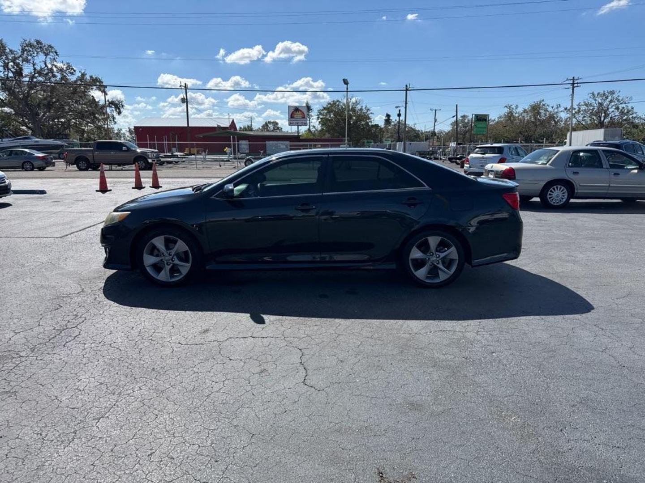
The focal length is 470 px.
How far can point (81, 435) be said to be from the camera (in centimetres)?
277

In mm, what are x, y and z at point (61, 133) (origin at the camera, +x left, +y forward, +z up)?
(34550, 61688, 14265)

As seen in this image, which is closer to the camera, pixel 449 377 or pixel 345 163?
pixel 449 377

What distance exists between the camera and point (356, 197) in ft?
17.4

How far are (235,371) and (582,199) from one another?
469 inches

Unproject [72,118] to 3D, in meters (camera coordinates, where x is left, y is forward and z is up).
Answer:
(32.26, 60.19, 15.89)

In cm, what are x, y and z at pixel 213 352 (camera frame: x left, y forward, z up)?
(90, 384, -92)

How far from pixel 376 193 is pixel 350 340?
1.93m

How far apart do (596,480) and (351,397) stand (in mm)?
1455

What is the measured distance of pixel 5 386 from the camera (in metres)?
3.31

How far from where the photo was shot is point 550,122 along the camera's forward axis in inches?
2680

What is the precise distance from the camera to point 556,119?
68062 millimetres

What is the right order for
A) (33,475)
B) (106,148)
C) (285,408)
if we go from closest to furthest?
(33,475) → (285,408) → (106,148)

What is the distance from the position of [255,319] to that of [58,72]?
64.3 meters

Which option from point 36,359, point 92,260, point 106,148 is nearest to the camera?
point 36,359

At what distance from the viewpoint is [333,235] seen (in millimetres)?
5285

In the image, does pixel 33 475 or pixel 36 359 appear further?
pixel 36 359

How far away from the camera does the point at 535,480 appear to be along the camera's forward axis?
242 cm

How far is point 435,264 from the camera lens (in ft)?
17.7

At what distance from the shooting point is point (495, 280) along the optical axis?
19.1 feet

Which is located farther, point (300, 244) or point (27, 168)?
point (27, 168)

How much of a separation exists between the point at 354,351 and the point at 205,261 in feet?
7.68

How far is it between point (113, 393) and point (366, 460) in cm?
182
